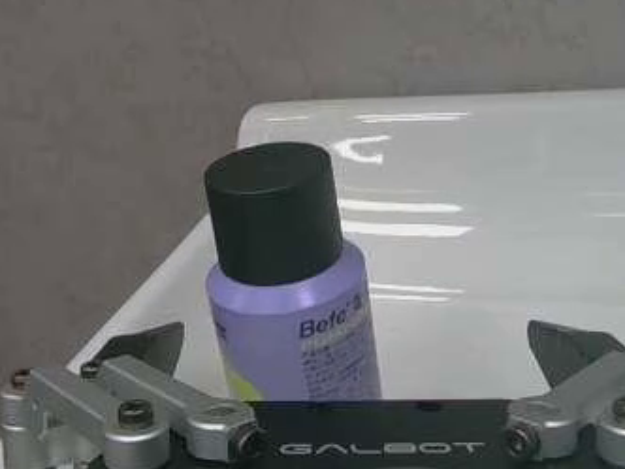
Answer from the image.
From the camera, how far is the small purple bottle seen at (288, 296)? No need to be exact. The image puts the small purple bottle seen at (288, 296) at a depth of 0.18 m.
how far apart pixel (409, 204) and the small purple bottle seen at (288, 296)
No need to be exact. Pixel (409, 204) and the small purple bottle seen at (288, 296) sit about 0.18 m from each other.
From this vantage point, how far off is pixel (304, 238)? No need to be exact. The range from the camera to pixel (304, 238) is 0.18 m.
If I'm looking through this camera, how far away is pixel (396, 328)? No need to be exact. Looking through the camera, pixel (396, 328) is about 0.31 m away.
